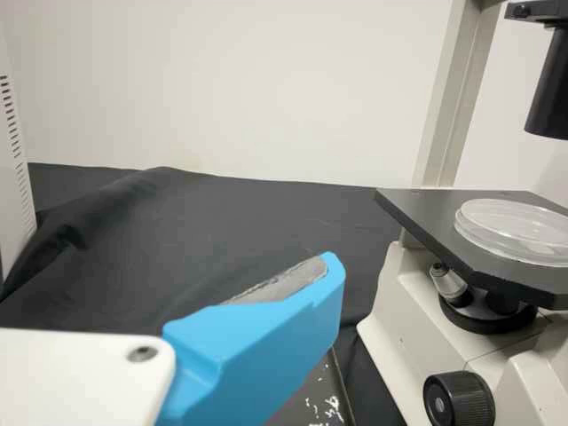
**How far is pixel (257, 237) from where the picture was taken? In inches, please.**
About 26.7 inches.

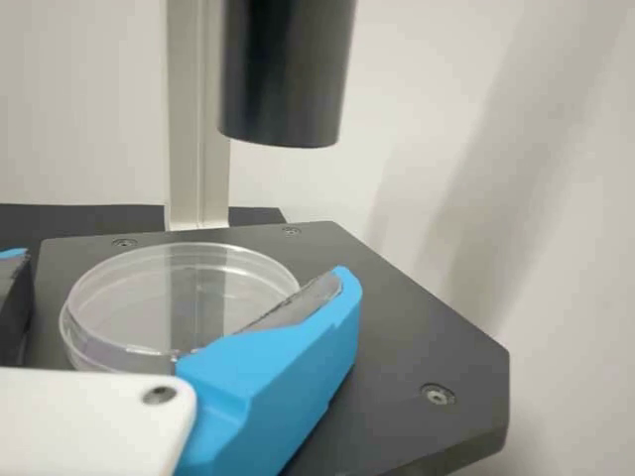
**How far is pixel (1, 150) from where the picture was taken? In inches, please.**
About 27.9 inches.

